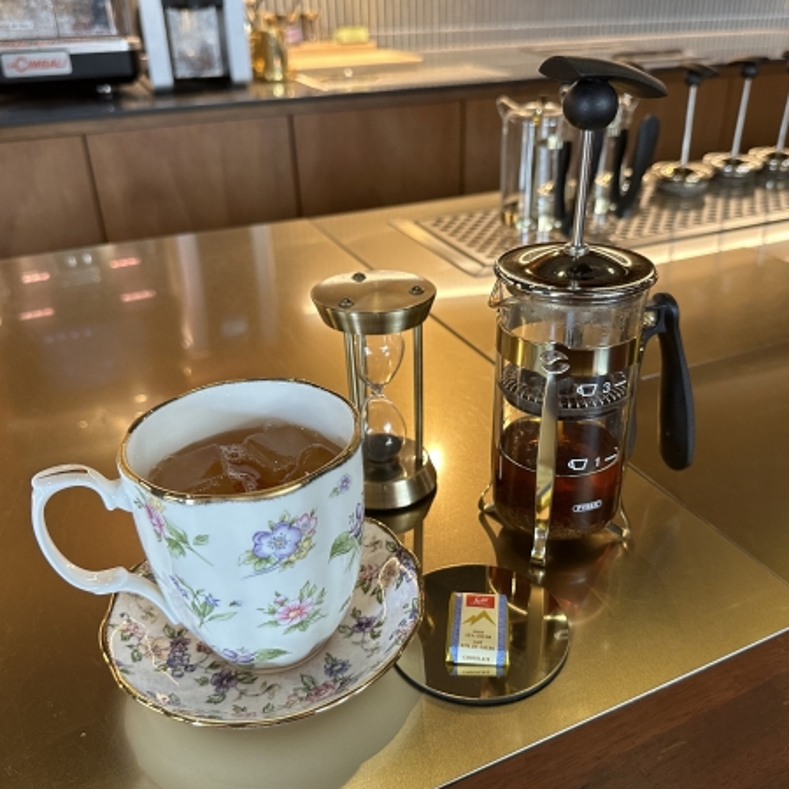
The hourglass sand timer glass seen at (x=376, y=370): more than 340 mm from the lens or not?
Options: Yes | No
Yes
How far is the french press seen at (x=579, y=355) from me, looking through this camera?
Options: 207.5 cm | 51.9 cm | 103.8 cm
51.9 cm
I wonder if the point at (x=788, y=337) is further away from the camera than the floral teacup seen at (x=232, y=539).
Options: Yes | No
Yes
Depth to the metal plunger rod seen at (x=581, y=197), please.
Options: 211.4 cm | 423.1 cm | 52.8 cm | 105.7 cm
52.8 cm
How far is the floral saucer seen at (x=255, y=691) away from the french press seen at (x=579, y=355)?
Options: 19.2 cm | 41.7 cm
19.2 cm
